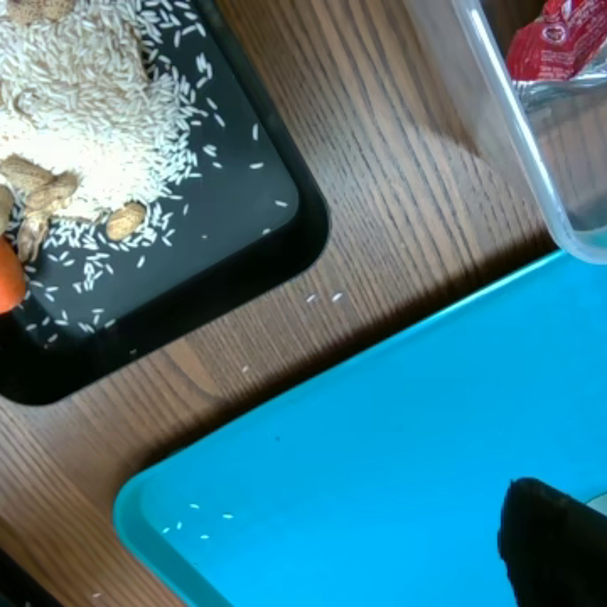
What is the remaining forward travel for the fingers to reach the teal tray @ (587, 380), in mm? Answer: The teal tray @ (587, 380) is 190 millimeters ahead.
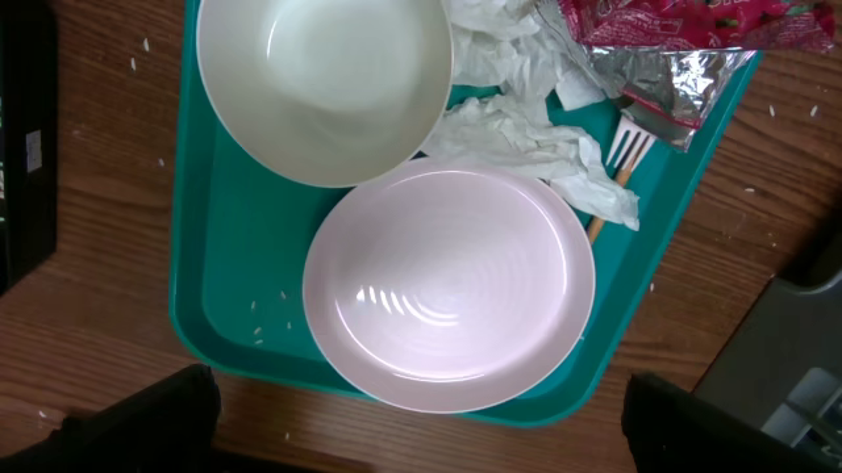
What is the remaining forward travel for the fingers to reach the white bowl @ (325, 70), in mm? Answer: The white bowl @ (325, 70) is 184 millimeters ahead.
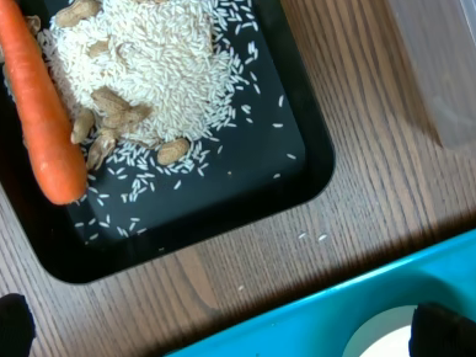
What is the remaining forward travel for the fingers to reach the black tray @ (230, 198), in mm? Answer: The black tray @ (230, 198) is 163 millimeters ahead.
